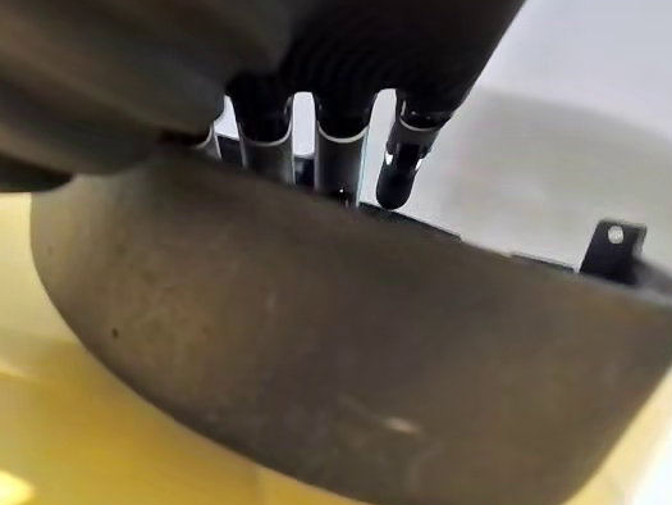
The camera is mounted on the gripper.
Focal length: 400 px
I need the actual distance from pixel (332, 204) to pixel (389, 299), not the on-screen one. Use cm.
About 2.2 centimetres.
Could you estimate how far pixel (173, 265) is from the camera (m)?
About 0.087 metres.
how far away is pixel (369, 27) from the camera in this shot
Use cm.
About 7.4 centimetres.
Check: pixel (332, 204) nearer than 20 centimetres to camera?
Yes.
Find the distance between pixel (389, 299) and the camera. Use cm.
About 7.9 centimetres.
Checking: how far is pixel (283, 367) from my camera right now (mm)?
About 85 millimetres.
